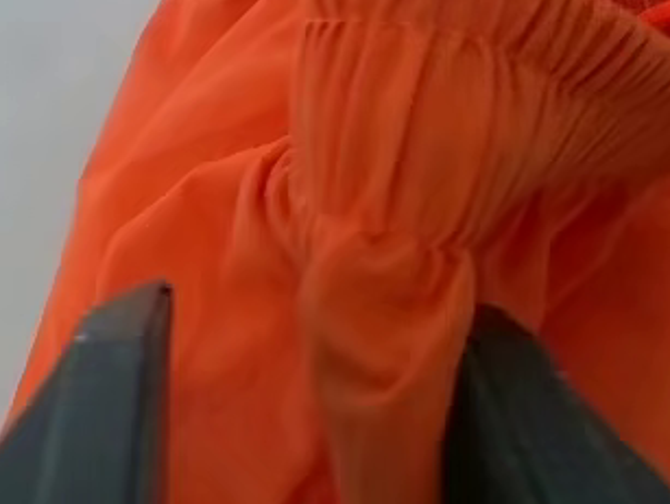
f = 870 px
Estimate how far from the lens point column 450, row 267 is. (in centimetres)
7.6 cm
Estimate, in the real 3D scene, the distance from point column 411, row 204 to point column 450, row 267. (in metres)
0.006 m
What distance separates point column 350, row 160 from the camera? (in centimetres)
7.5 cm
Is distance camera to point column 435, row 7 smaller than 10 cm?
yes
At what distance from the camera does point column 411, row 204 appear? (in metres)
0.075 m
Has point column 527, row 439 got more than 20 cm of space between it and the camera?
no
